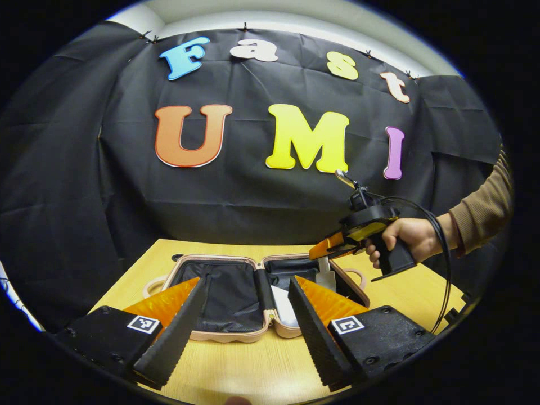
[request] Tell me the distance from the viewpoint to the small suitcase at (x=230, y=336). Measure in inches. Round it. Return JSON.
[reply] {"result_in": 8}
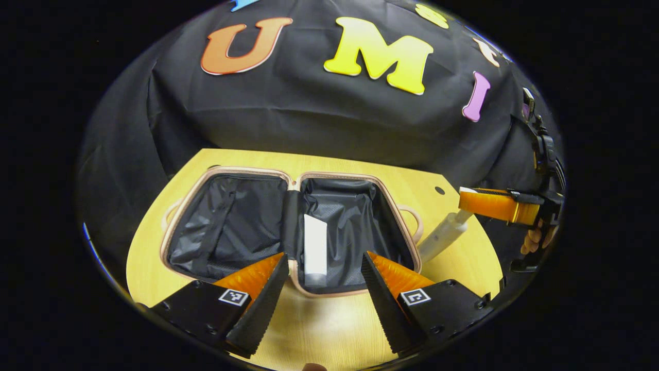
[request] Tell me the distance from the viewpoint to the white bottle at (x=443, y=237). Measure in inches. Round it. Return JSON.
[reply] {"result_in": 9}
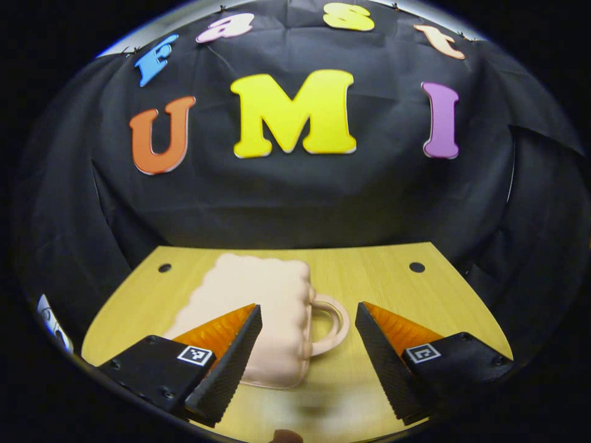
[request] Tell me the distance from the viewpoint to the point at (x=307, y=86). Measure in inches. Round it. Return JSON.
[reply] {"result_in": 15}
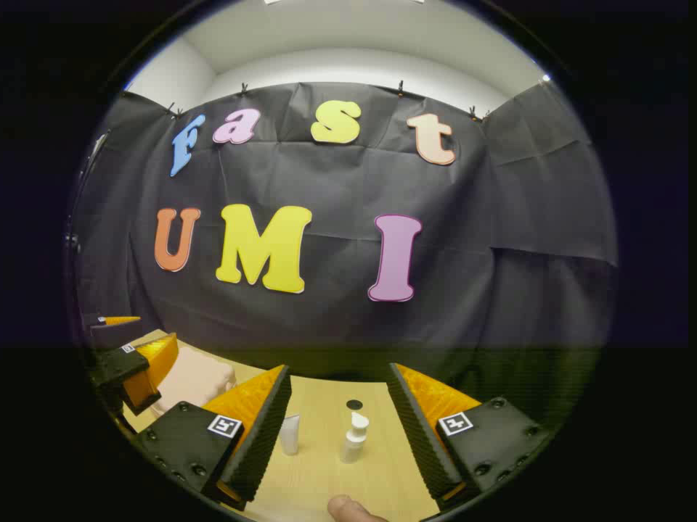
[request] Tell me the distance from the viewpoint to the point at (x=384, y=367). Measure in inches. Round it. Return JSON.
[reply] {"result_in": 33}
